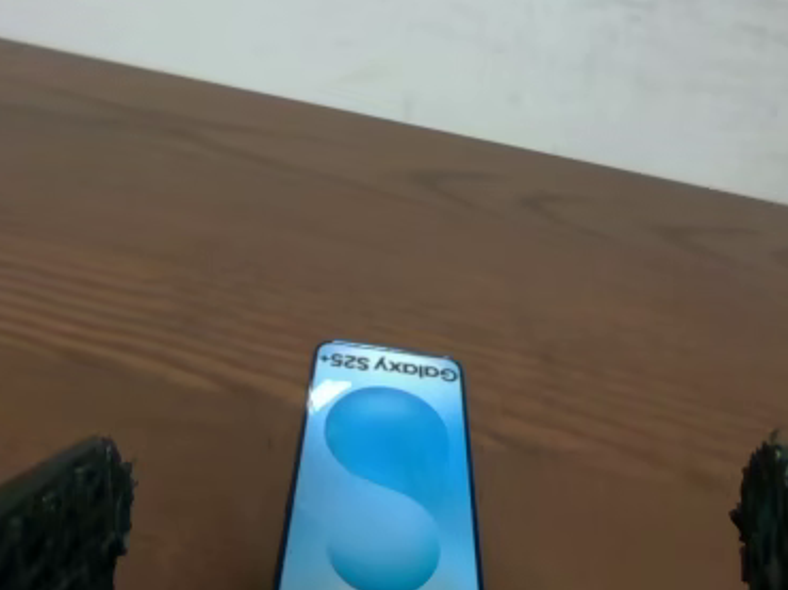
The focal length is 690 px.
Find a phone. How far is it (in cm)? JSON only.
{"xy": [382, 527], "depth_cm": 26.7}
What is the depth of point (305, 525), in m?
0.26
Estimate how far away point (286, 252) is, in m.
0.42
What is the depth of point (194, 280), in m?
0.39
